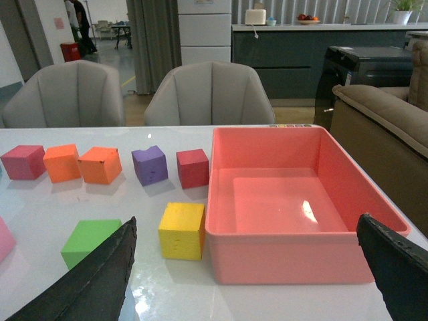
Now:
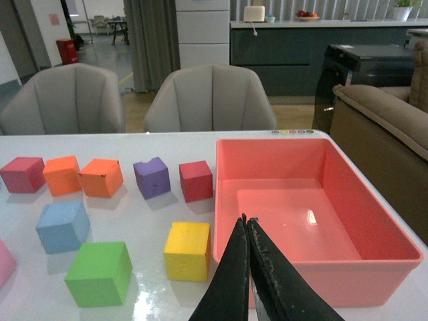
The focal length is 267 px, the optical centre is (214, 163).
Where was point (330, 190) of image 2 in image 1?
[325, 178]
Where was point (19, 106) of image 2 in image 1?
[22, 101]
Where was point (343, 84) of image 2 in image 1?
[342, 84]
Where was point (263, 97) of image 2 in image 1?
[261, 94]
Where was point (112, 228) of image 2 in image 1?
[110, 211]
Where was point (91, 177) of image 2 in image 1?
[90, 163]
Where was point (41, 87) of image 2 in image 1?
[44, 82]
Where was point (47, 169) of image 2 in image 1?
[47, 156]
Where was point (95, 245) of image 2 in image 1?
[92, 222]
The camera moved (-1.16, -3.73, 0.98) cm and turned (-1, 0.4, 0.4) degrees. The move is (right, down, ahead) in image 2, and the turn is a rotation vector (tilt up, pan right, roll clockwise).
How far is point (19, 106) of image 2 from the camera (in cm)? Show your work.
Same point in image 1: (22, 101)
Lens distortion: small
Corrected for the turn = (22, 101) rotated by (1, -0.4, -0.4) degrees = (18, 97)
Parallax in y = 97 - 106 = -9 px, too small to triangulate
Depth ~ 99.0 cm
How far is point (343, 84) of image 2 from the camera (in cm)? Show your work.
Same point in image 1: (342, 84)
Lens distortion: small
Corrected for the turn = (342, 84) rotated by (1, -0.4, -0.4) degrees = (340, 78)
Parallax in y = 78 - 84 = -6 px, too small to triangulate
Depth ~ 181.6 cm
